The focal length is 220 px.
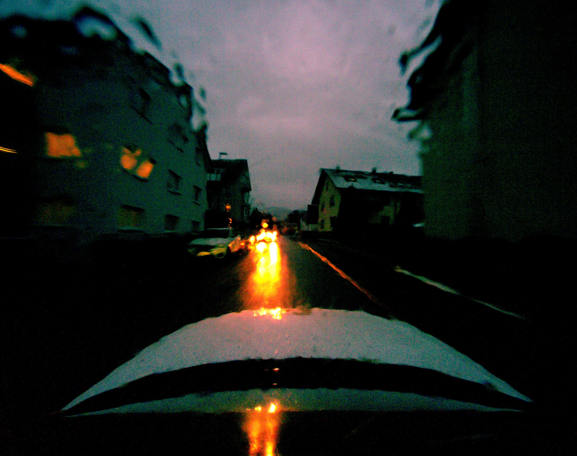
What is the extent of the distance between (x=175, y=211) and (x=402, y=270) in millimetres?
12733

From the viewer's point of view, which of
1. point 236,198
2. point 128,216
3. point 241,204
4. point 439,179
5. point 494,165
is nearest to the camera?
point 494,165

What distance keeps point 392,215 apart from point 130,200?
28.2 meters

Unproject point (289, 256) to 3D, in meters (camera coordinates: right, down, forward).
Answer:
(-0.17, 1.66, 12.35)

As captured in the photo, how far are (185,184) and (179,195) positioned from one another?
1.07 m

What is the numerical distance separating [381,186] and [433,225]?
2311cm

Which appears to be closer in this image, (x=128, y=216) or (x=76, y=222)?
(x=76, y=222)

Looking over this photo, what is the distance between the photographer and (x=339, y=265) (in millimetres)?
8477

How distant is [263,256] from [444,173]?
29.5ft

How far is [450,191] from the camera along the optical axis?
703cm

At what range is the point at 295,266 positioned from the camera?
9.02 meters

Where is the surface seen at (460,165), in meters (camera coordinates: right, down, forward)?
(5.14, -1.84, 6.62)

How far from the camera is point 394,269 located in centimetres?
765

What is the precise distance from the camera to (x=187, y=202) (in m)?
14.9

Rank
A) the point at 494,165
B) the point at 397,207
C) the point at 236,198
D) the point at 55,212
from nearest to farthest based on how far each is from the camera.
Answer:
the point at 494,165, the point at 55,212, the point at 397,207, the point at 236,198

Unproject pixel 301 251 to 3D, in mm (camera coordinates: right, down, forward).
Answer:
(647, 1697, 15219)

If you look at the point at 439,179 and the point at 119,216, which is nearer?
the point at 439,179

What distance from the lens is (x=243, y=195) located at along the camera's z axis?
39940 millimetres

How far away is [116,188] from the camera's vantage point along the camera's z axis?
8724 millimetres

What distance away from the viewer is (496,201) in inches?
212

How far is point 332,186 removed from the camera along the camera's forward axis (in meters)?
30.7

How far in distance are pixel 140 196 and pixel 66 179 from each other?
8.24 ft

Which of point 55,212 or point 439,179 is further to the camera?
point 55,212
